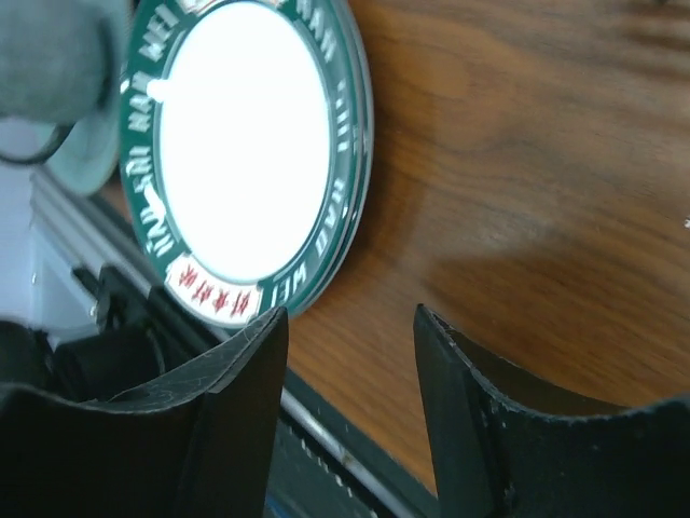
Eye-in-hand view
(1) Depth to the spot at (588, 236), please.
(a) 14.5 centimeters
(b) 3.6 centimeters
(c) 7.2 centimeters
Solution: a
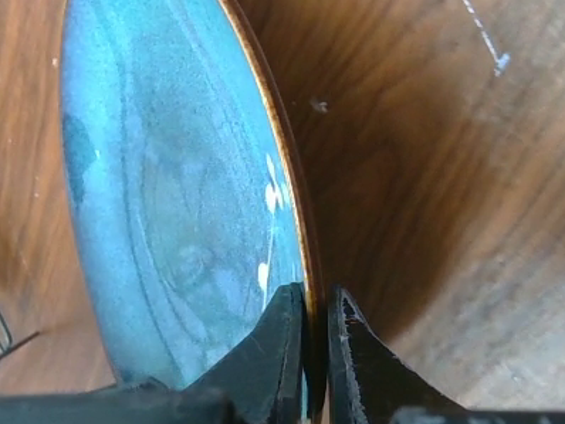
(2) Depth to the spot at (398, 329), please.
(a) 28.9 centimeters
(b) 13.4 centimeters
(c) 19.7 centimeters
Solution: c
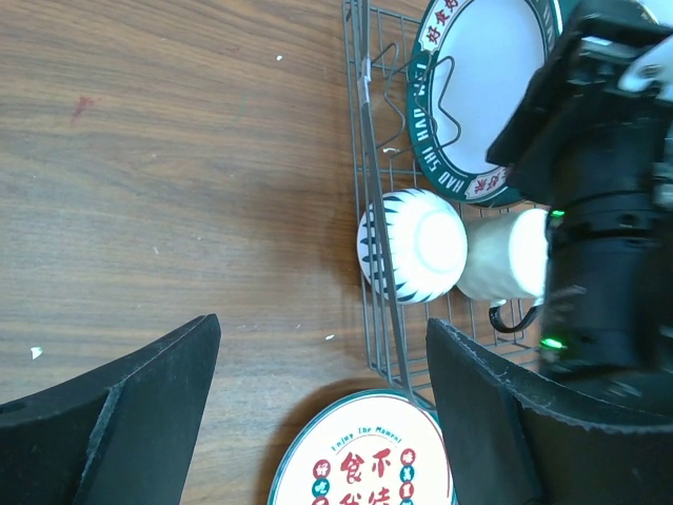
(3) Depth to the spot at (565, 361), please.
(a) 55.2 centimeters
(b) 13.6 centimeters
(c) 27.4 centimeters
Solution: b
